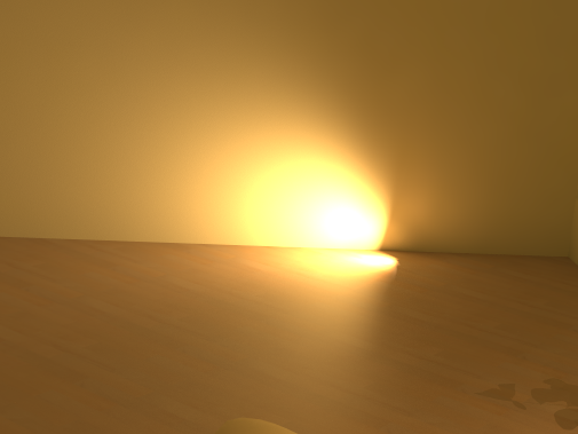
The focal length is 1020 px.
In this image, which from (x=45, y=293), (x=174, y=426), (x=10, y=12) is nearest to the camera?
(x=174, y=426)

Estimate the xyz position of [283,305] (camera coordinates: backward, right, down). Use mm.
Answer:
(-3716, -20, 322)

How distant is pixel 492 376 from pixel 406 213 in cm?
144

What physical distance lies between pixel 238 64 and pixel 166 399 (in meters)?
1.81

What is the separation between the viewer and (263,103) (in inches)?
170

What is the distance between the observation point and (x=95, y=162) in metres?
4.34

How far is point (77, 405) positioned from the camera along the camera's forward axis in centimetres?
281

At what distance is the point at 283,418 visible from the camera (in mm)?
2785

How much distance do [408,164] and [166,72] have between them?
3.58 feet

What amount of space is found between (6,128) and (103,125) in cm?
38

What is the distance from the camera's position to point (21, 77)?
4.23m

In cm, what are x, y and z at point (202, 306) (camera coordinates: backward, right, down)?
(-366, -31, 32)

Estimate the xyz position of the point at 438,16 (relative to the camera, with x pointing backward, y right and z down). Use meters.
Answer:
(-4.28, 0.63, -0.85)

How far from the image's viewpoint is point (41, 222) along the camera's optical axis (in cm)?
438

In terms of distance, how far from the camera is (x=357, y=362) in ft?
10.5

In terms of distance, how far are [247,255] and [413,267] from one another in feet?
2.31

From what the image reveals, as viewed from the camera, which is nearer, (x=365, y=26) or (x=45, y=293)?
(x=45, y=293)

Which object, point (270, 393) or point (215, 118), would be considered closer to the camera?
point (270, 393)

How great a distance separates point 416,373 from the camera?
10.3ft

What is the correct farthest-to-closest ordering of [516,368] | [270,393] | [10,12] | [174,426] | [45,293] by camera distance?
[10,12] > [45,293] > [516,368] > [270,393] > [174,426]

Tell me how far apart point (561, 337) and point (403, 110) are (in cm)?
131

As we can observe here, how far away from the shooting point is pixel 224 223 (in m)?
4.44

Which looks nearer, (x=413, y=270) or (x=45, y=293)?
(x=45, y=293)
